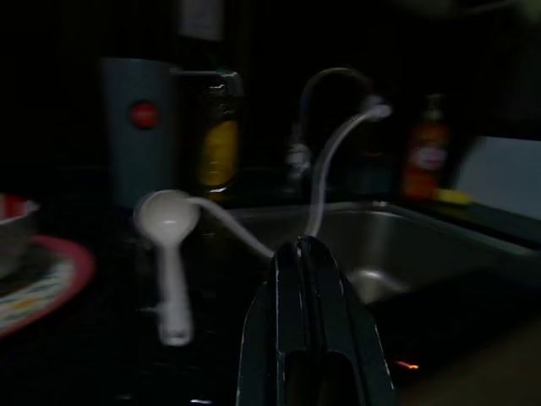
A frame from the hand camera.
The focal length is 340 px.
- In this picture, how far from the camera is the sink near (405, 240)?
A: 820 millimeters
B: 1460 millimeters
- A
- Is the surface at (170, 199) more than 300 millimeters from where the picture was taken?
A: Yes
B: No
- A
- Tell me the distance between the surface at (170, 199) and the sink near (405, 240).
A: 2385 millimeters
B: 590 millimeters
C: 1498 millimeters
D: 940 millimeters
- B
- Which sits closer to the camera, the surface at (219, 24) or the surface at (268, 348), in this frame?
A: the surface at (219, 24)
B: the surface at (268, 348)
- B
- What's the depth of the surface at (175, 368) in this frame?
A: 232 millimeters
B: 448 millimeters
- A
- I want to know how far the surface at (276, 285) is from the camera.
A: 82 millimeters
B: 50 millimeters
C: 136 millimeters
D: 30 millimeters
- A
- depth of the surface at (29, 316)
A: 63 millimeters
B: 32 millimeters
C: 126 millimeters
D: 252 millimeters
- D
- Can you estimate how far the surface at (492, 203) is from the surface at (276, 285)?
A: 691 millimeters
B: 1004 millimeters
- B
